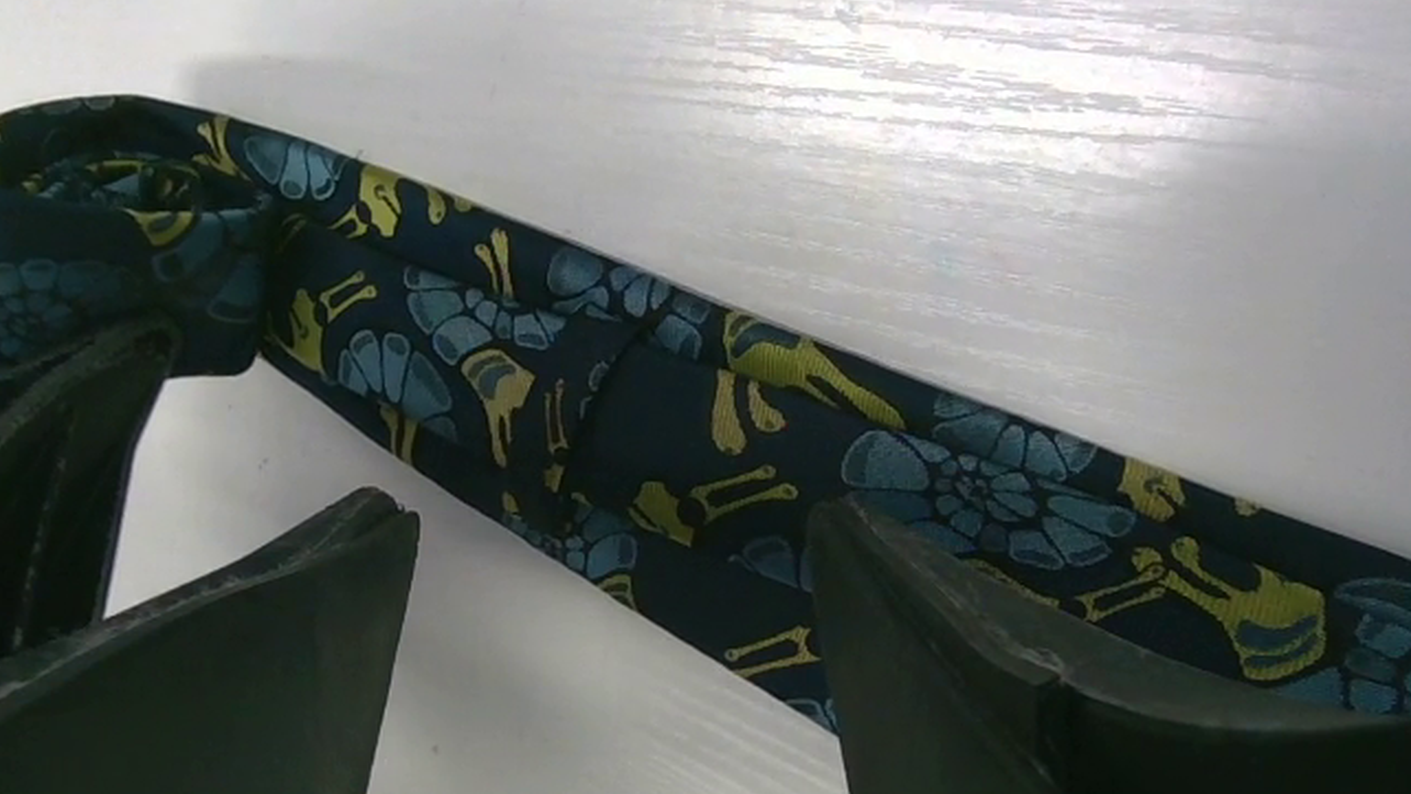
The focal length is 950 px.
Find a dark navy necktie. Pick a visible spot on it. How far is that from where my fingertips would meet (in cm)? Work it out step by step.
Where the fingertips would meet: at (607, 517), depth ≈ 14.9 cm
Dark navy necktie: at (627, 416), depth ≈ 18.2 cm
Ahead = object depth - fingertip depth = 18.2 - 14.9 = 3.3 cm
Right of the fingertips ≈ 0.3 cm
Down from the fingertips ≈ -1.5 cm
Total distance = √(ahead² + right² + down²) = √(3.3² + 0.3² + (-1.5)²) = 3.6 cm
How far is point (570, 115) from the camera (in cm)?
19.0
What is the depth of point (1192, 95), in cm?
13.5
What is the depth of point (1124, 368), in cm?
14.6
